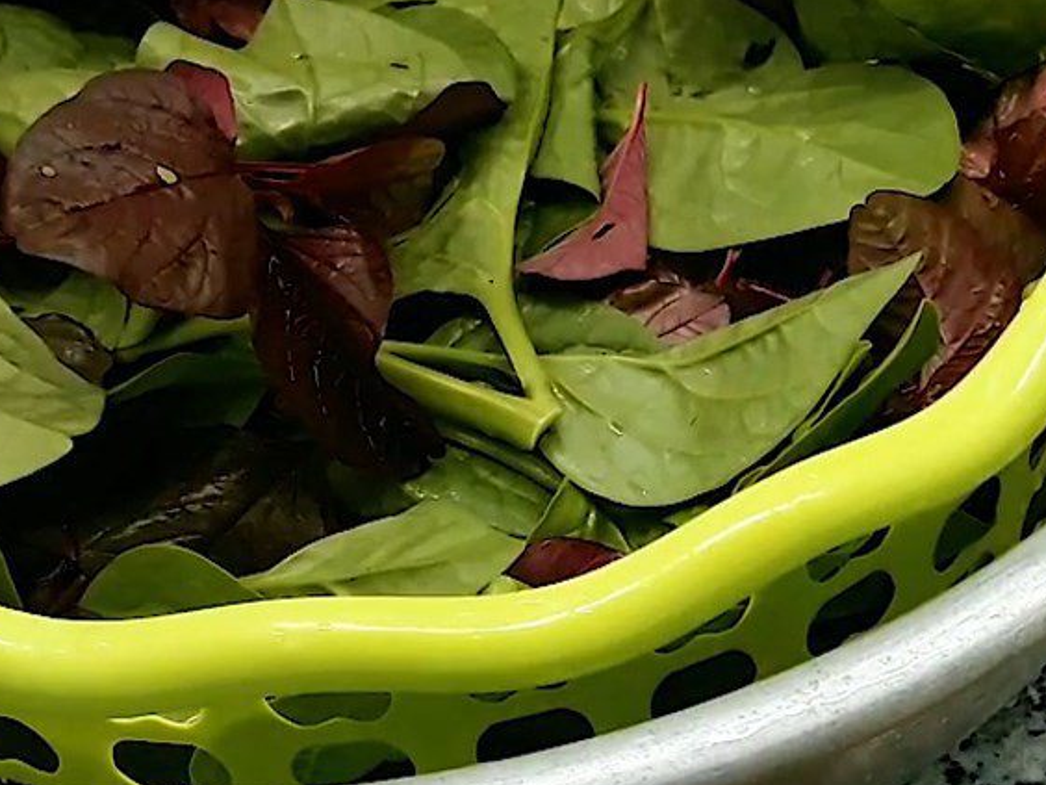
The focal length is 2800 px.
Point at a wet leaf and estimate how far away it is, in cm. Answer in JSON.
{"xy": [399, 557], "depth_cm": 48.0}
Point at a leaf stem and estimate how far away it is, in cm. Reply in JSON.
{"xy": [471, 403], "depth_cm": 49.9}
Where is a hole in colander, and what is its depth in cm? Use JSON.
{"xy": [331, 707], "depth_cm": 44.6}
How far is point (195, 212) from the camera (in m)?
0.482
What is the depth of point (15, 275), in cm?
52.6
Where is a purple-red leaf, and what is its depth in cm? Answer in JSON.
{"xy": [336, 349], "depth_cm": 49.0}
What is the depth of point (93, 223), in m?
0.476
